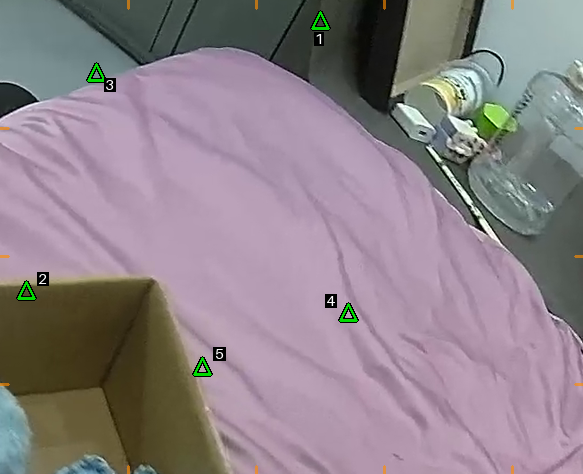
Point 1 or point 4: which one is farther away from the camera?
point 1
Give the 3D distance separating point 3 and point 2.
1176 millimetres
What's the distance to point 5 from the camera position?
382 millimetres
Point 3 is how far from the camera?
1334 millimetres
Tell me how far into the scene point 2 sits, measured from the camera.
257 millimetres
